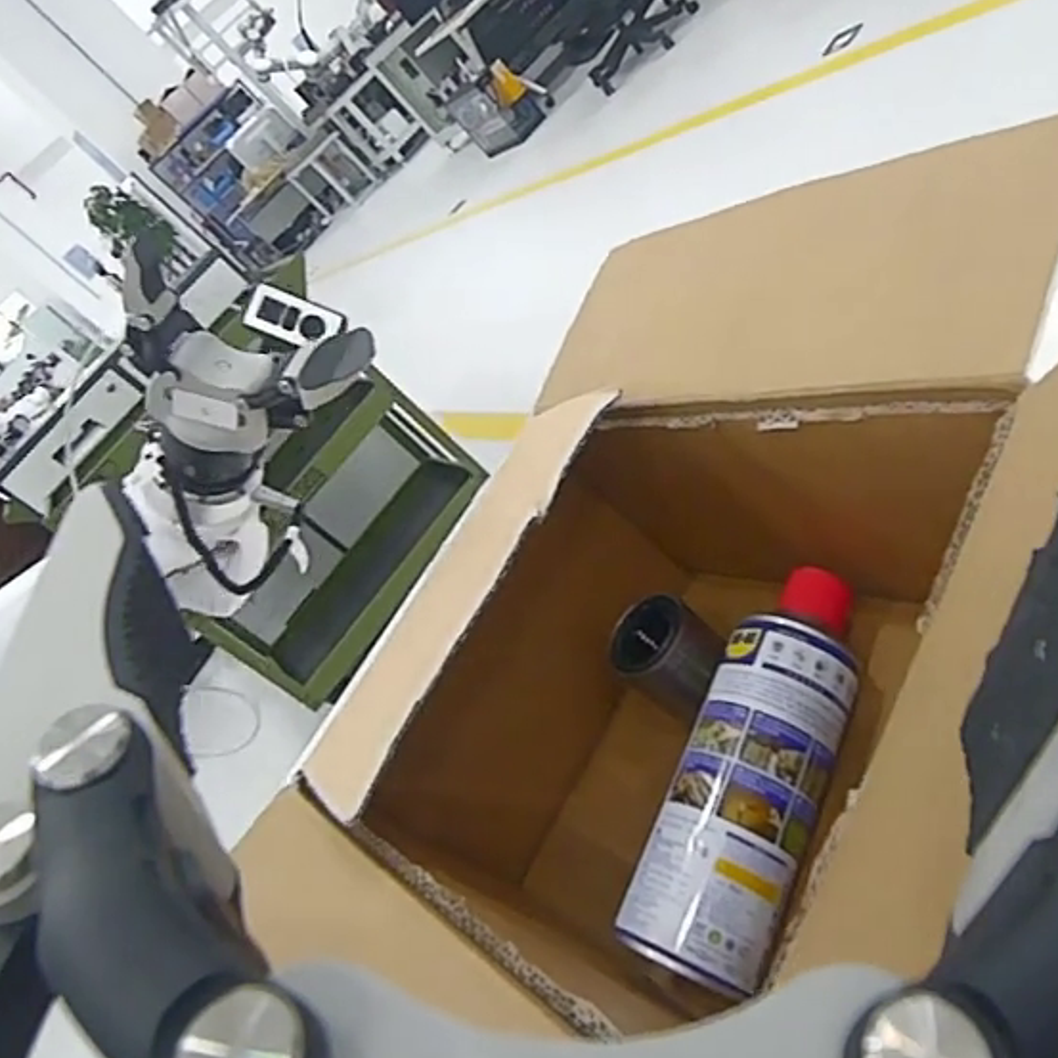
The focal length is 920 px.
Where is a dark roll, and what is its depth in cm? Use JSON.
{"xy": [657, 634], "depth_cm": 49.0}
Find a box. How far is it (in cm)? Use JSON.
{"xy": [810, 305], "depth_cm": 39.2}
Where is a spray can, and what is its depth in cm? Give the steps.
Location: (741, 804)
Endpoints: (679, 977), (828, 571)
Apparent span = √((828 - 679)² + (977 - 571)²) = 432 px
Actual span ≈ 19.3 cm
Depth = focal length × actual span / apparent span = 920 × 19.3 / 432 = 41.1 cm
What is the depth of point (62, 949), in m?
0.067
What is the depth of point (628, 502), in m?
0.549
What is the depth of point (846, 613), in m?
0.459
